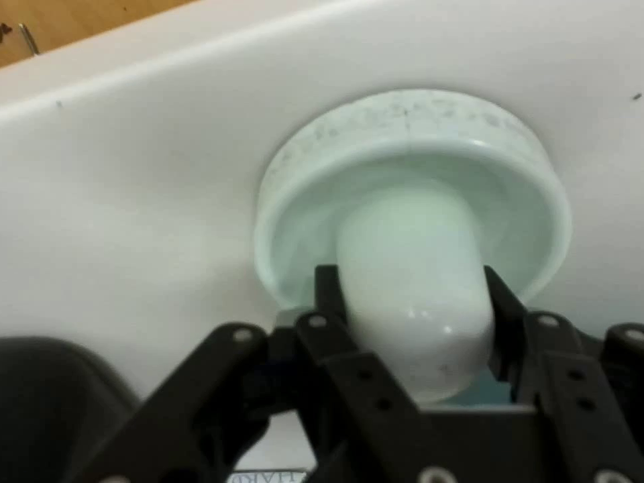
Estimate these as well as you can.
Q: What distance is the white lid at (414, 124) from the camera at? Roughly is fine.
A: 13 cm
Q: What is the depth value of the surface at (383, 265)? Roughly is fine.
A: 14 cm
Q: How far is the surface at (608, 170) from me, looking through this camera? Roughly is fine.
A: 17 cm
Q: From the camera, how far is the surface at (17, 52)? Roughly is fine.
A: 30 cm
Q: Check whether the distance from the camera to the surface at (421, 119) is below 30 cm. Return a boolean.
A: true
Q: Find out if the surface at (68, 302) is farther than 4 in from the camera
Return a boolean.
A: true
